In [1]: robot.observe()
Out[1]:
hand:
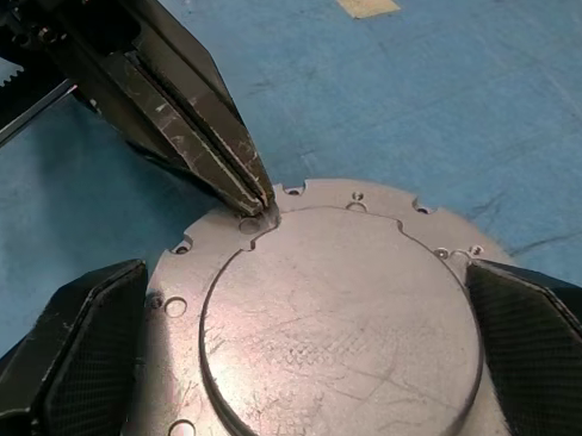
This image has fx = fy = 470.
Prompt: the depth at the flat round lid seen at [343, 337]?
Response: 87 mm

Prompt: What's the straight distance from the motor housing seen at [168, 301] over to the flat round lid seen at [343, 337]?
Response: 37 mm

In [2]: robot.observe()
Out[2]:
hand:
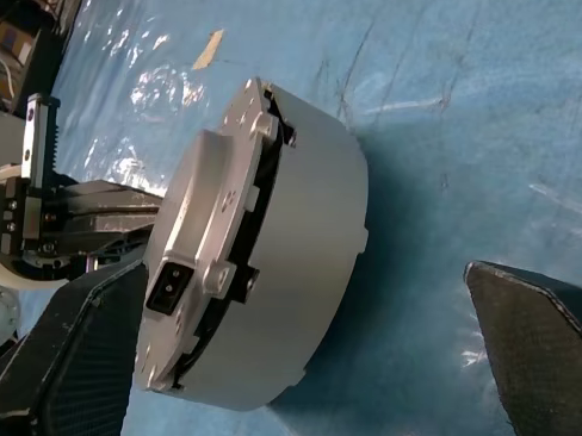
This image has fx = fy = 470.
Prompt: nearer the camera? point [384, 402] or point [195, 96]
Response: point [384, 402]

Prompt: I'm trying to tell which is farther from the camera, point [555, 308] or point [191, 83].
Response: point [191, 83]

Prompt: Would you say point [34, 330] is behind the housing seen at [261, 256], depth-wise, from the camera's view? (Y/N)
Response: N

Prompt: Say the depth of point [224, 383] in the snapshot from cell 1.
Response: 81 mm

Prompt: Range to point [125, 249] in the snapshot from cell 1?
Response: 158 mm

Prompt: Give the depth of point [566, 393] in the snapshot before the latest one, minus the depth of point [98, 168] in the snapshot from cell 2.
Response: -327 mm

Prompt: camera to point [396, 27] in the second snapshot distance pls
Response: 165 mm

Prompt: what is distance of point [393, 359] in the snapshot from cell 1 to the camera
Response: 84 mm

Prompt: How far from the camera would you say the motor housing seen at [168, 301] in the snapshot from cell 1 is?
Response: 96 mm

